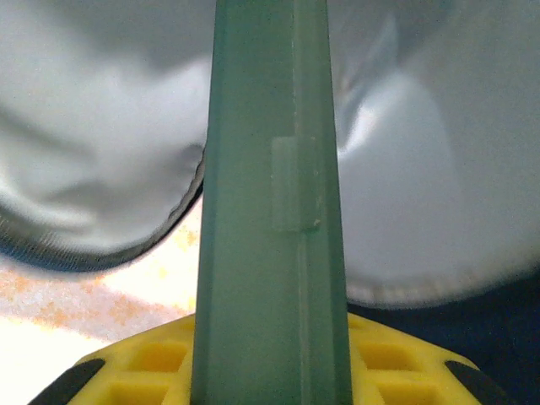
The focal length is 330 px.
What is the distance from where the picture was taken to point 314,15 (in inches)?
2.91

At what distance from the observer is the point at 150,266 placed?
2.274 ft

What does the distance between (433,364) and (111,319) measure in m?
0.72

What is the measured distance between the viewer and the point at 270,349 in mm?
55

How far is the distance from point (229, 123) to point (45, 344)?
0.73m

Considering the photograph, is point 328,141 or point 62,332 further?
point 62,332

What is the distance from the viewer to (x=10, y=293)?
583 mm

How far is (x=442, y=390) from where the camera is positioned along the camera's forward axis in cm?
5.6

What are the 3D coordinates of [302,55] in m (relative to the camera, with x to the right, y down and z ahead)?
(0.006, -0.031, 0.071)

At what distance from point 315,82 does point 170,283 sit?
0.71m

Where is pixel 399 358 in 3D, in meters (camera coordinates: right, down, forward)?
(0.027, 0.034, 0.070)

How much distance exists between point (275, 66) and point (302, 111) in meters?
0.01

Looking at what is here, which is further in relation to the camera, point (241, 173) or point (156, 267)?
point (156, 267)

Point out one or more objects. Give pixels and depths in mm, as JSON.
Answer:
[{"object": "flat dark-green board", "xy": [270, 170], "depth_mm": 63}]

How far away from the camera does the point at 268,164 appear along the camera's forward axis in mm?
64

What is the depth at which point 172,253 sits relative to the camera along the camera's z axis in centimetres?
71.6

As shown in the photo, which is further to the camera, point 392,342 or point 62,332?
point 62,332

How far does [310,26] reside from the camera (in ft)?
0.24
